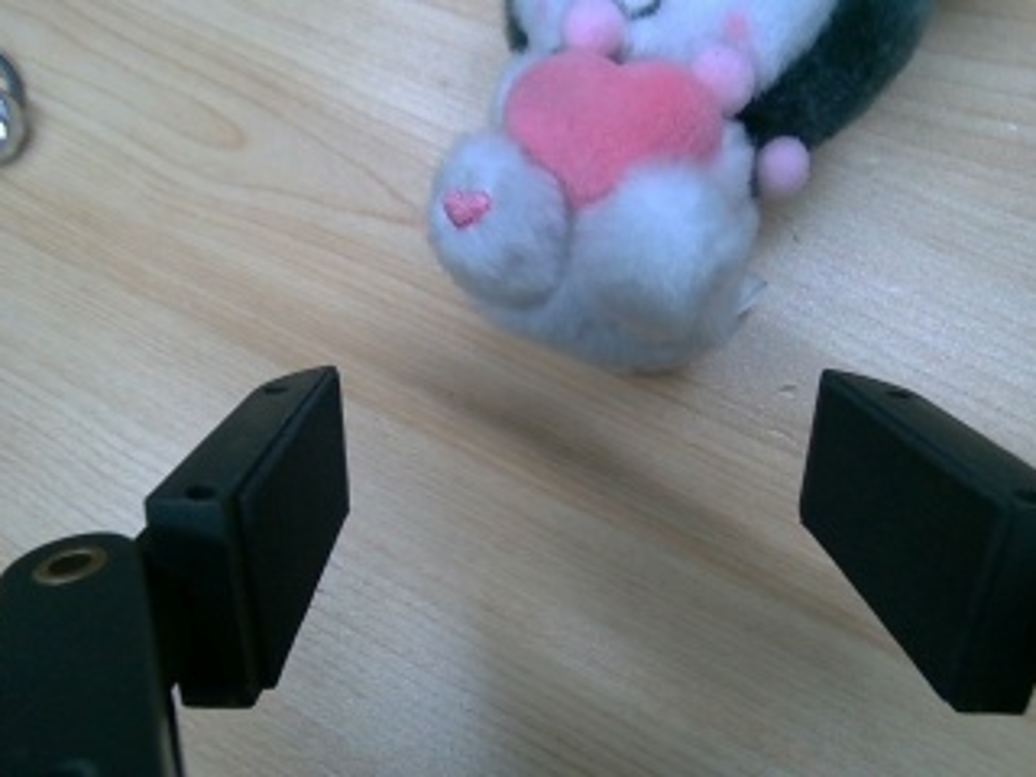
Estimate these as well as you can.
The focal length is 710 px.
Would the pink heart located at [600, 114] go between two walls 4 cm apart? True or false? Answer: True.
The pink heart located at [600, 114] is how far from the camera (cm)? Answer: About 9.9 cm.
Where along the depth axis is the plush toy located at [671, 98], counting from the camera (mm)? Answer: About 100 mm.
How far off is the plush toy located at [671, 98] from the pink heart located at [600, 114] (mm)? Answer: About 11 mm.
